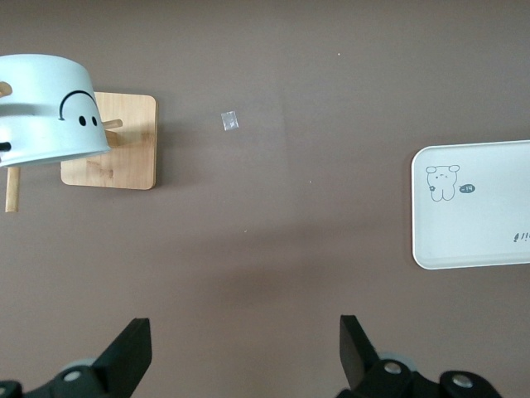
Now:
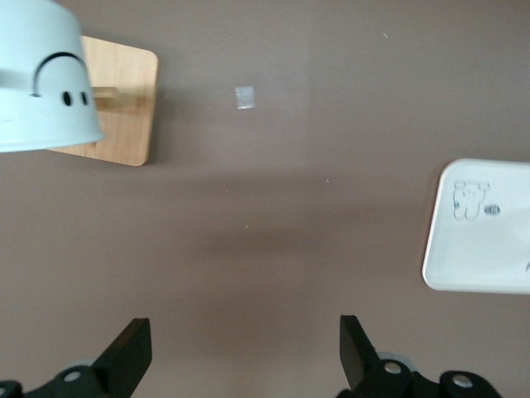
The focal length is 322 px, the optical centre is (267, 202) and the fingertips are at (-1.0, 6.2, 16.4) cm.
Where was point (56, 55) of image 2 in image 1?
[74, 93]
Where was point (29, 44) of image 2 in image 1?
[56, 86]
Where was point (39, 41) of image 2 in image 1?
[62, 84]
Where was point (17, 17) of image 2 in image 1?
[49, 71]
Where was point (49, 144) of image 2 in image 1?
[71, 151]
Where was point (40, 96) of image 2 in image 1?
[65, 120]
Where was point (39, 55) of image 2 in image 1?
[63, 93]
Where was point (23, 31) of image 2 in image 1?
[53, 79]
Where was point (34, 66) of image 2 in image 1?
[60, 101]
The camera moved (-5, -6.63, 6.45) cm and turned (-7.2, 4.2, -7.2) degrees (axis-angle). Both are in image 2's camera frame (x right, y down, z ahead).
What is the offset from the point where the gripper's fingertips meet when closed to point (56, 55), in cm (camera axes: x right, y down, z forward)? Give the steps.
Match in image 1: (74, 93)
Lens distortion: small
Corrected for the turn = (74, 93) rotated by (7.2, -4.2, 7.2) degrees = (47, 11)
Shift in y = 11 - 55 = -44 px
Pixels from centre = 11 - 202 = -191 px
Depth = (focal length * move down - pixels from centre * move ahead) / shift = (322 * (-6.63) - (-191) * 6.45) / (-44) = (-2134.86 - (-1231.95)) / (-44) = -902.91 / (-44) = 20.5 cm
Right of the camera: about -13.6 cm
Down from the camera: about -9.5 cm
Offset = (right, down, depth) - fingertips = (-13.6, -9.5, 20.5) - (-1.0, 6.2, 16.4) = (-12.6, -15.7, 4.1) cm
If I closed now, would that point be between the fingertips? no
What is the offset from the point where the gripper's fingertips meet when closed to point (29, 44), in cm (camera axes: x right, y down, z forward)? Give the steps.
Match in image 1: (56, 86)
Lens distortion: small
Corrected for the turn = (56, 86) rotated by (7.2, -4.2, 7.2) degrees = (27, -1)
Shift in y = -1 - 44 = -45 px
Pixels from centre = -1 - 202 = -203 px
Depth = (focal length * move down - pixels from centre * move ahead) / shift = (322 * (-6.63) - (-203) * 6.45) / (-45) = (-2134.86 - (-1309.35)) / (-45) = -825.51 / (-45) = 18.3 cm
Right of the camera: about -13.7 cm
Down from the camera: about -9.0 cm
Offset = (right, down, depth) - fingertips = (-13.7, -9.0, 18.3) - (-1.0, 6.2, 16.4) = (-12.7, -15.2, 1.9) cm
If I closed now, would that point be between the fingertips? no
